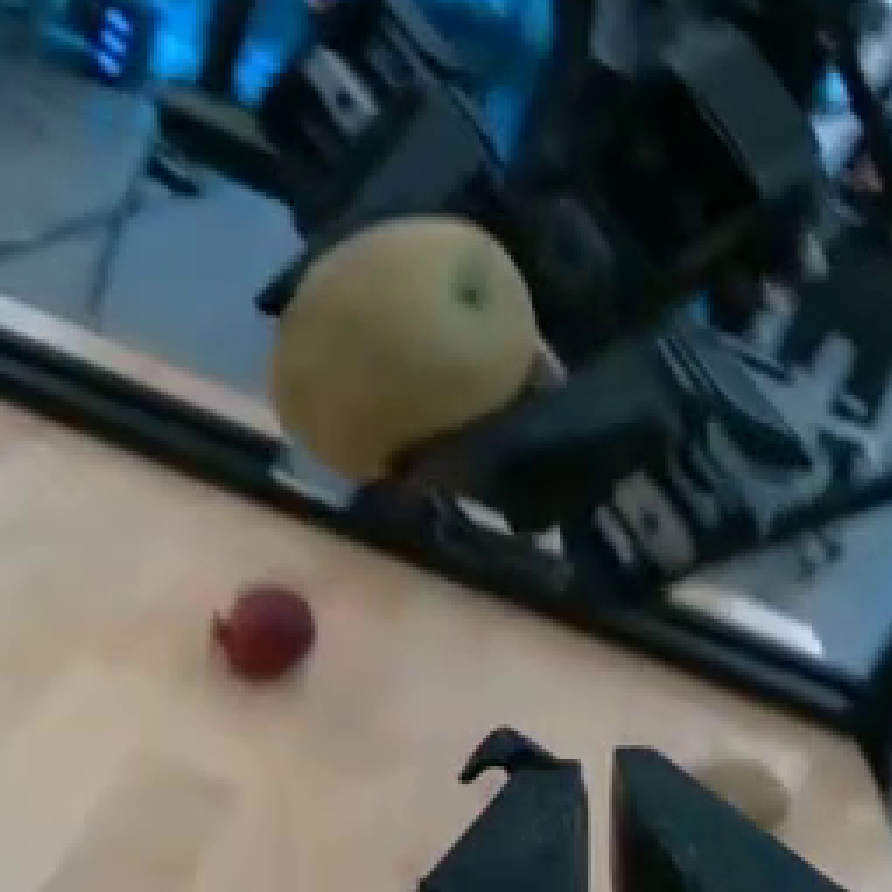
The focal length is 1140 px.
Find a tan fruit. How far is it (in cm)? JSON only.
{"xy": [411, 355], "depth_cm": 22.9}
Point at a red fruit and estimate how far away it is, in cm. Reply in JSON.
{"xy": [260, 631], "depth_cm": 56.2}
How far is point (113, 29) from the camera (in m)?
5.478
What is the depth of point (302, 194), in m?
0.314
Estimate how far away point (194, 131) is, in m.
1.174
